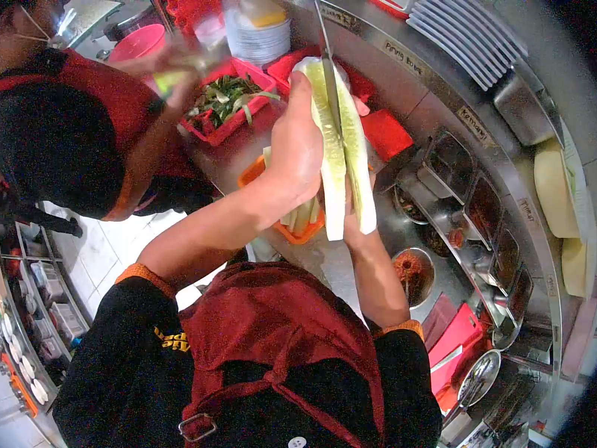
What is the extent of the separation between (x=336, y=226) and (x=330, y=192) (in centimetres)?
4.5

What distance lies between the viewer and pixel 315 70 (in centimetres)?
19.3

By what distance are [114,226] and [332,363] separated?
7.019 ft

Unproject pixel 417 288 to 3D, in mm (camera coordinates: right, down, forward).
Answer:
(364, 192, 611)

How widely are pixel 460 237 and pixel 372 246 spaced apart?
0.411m

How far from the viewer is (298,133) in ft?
0.612

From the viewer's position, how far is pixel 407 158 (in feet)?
2.189

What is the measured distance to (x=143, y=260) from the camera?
0.846 ft

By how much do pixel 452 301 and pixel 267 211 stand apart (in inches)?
31.33

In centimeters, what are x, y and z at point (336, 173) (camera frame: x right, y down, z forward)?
(4.0, -5.3, 23.8)

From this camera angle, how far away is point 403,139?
2.184 feet

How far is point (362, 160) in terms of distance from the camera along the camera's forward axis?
237 mm

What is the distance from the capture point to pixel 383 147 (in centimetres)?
66.4

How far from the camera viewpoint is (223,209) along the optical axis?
0.239m

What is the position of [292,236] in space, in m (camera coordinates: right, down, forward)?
(-0.016, 0.030, 0.572)

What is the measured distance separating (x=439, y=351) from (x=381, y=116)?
831 mm

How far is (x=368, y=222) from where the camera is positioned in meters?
0.262
